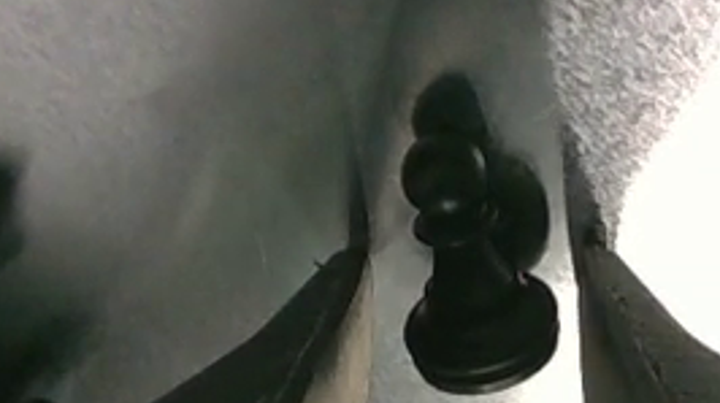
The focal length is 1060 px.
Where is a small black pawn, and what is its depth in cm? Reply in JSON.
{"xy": [485, 323], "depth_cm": 14.1}
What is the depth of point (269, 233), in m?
0.152
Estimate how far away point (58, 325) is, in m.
0.165
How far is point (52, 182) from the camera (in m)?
0.148
